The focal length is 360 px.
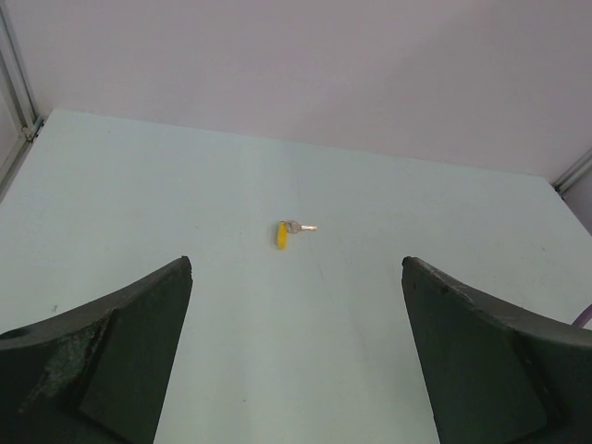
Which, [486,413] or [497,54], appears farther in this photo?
[497,54]

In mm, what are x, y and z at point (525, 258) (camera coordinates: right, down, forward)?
(434, 64, 686)

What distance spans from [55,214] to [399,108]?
1.956 feet

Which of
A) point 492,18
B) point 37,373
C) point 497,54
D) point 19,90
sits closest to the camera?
point 37,373

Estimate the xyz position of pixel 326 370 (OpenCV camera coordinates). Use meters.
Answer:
(0.034, 0.179, 0.443)

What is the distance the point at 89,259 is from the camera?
1.462 feet

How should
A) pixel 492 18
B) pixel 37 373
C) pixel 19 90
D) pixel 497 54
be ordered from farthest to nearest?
pixel 497 54 > pixel 492 18 > pixel 19 90 > pixel 37 373

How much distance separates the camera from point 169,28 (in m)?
0.530

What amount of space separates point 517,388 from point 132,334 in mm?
93

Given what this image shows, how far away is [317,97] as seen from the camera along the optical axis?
652 mm

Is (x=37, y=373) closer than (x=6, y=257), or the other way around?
(x=37, y=373)

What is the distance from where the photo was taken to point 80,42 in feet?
1.735

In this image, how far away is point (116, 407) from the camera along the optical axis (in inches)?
3.52

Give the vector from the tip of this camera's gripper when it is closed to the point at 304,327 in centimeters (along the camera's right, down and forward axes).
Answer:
(0.9, 11.7, 32.2)

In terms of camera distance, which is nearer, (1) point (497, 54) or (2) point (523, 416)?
(2) point (523, 416)

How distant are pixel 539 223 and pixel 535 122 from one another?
216 millimetres

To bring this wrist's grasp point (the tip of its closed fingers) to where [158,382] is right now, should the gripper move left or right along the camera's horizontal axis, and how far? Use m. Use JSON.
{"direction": "left", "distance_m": 0.043}

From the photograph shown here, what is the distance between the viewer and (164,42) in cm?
54.4

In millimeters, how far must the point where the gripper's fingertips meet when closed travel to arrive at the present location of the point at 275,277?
364

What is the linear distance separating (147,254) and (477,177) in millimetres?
717

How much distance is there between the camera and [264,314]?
1.535ft

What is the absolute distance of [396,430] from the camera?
419 mm

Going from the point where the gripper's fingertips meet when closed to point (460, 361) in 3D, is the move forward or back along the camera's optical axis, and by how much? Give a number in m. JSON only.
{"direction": "back", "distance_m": 0.052}

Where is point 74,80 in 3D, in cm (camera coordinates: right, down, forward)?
(-35.9, -23.0, 57.1)

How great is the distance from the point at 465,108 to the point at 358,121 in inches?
8.55

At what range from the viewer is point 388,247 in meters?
0.606

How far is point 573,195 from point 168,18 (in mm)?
1014
